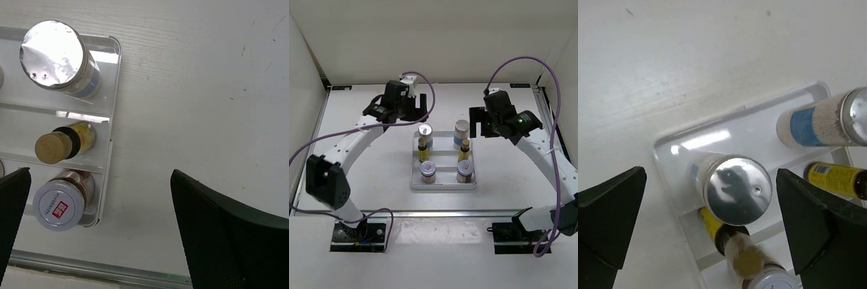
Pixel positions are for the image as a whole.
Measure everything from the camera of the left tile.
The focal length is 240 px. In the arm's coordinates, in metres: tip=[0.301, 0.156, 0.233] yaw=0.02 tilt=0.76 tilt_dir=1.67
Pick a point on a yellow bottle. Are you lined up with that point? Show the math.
Yellow bottle: pixel (58, 145)
Where the gripper would land if lowered straight down: (116, 140)
Error right in the picture ~ -0.044 m
Error up in the picture ~ 0.011 m (measured in the arm's xy plane; from this camera angle, the point appears below the landing spot)
Picture right, in the arm's axes = (cos(yaw), sin(yaw)) = (cos(0.02), sin(0.02)) = (1.000, 0.020)
Picture up, in the arm's axes = (-sin(yaw), cos(yaw)) = (-0.020, 1.000)
Move = error right * picture right + error up * picture up = -0.044 * (1.000, 0.020) + 0.011 * (-0.020, 1.000) = (-0.044, 0.010) m
New position = tip + move = (0.301, 0.156) + (-0.044, 0.010) = (0.257, 0.166) m
Length of the move = sqrt((-0.044)**2 + 0.010**2) = 0.045 m
Lined up (within 0.02 m)? 0.045 >= 0.02, so no
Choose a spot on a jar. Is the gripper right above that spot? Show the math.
Jar: pixel (58, 205)
Where the gripper would land if lowered straight down: (116, 140)
Error right in the picture ~ -0.062 m
Error up in the picture ~ -0.067 m
Picture right, in the arm's axes = (cos(yaw), sin(yaw)) = (cos(0.02), sin(0.02)) = (1.000, 0.020)
Picture up, in the arm's axes = (-sin(yaw), cos(yaw)) = (-0.020, 1.000)
Move = error right * picture right + error up * picture up = -0.062 * (1.000, 0.020) + (-0.067) * (-0.020, 1.000) = (-0.061, -0.068) m
New position = tip + move = (0.301, 0.156) + (-0.061, -0.068) = (0.240, 0.088) m
Length of the move = sqrt((-0.061)**2 + (-0.068)**2) = 0.091 m
Lined up (within 0.02 m)? 0.091 >= 0.02, so no
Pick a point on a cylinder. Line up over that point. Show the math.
Cylinder: pixel (55, 54)
Where the gripper would land if lowered straight down: (116, 140)
Error right in the picture ~ -0.046 m
Error up in the picture ~ 0.090 m
Picture right, in the arm's axes = (cos(yaw), sin(yaw)) = (cos(0.02), sin(0.02)) = (1.000, 0.020)
Picture up, in the arm's axes = (-sin(yaw), cos(yaw)) = (-0.020, 1.000)
Move = error right * picture right + error up * picture up = -0.046 * (1.000, 0.020) + 0.090 * (-0.020, 1.000) = (-0.048, 0.089) m
New position = tip + move = (0.301, 0.156) + (-0.048, 0.089) = (0.253, 0.245) m
Length of the move = sqrt((-0.048)**2 + 0.089**2) = 0.101 m
Already lined up (within 0.02 m)? 0.101 >= 0.02, so no
